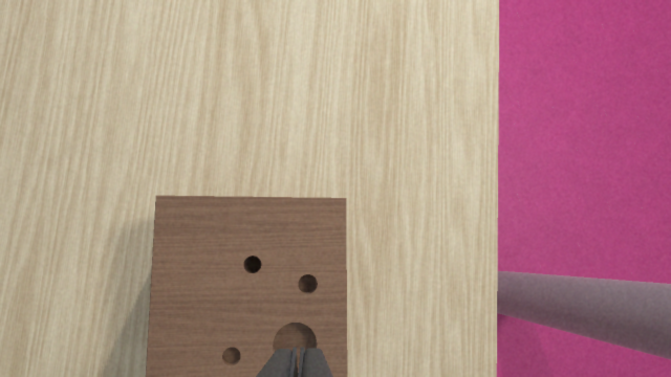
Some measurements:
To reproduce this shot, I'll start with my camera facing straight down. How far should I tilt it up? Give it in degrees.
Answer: 11 deg.
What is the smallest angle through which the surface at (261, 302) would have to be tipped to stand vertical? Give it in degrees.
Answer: 90 deg.
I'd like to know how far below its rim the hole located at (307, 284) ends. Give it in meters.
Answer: 0.01m.
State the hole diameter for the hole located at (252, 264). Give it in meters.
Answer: 0.01m.
